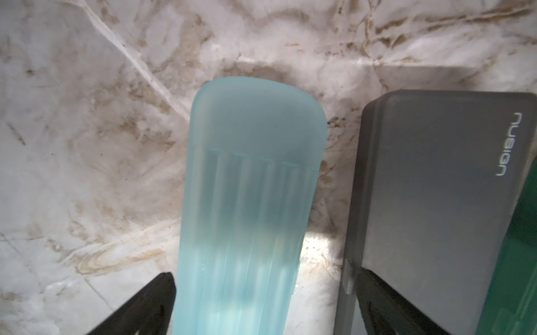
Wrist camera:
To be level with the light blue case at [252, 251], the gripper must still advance 20 millimetres.
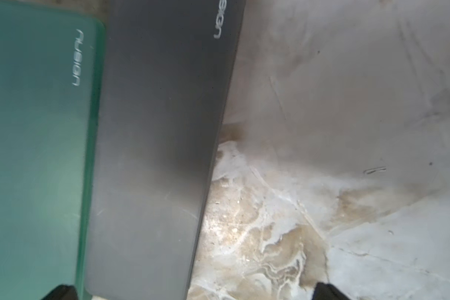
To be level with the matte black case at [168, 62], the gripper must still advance 72 millimetres.
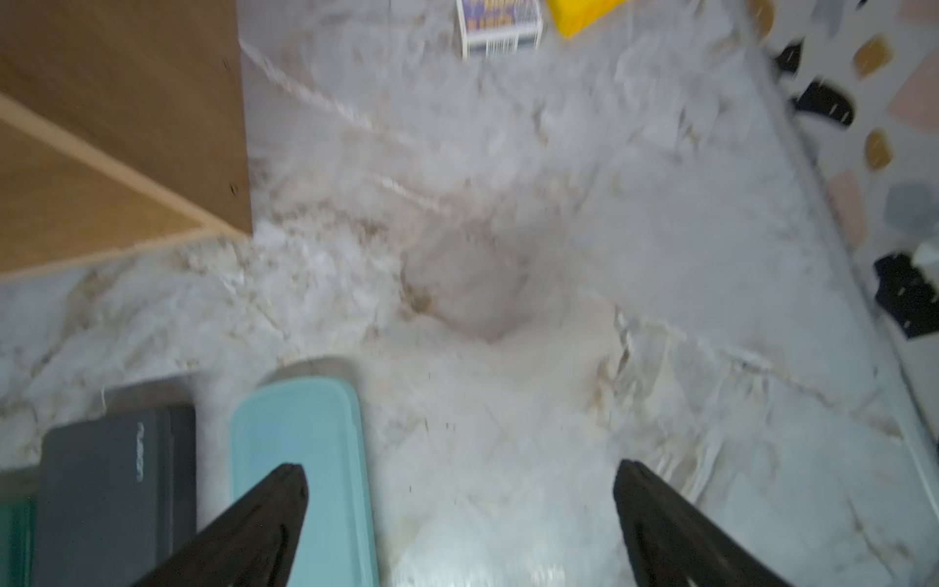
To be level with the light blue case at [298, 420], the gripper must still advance 84 millimetres.
